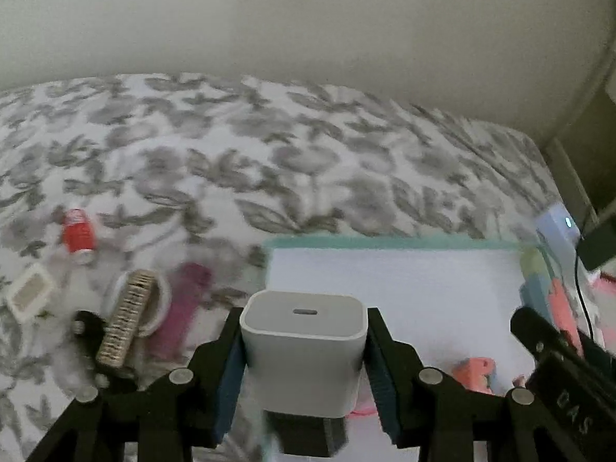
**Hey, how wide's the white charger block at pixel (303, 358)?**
~4 centimetres

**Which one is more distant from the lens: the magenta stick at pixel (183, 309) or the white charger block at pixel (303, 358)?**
The magenta stick

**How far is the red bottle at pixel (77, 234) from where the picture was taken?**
~24 centimetres

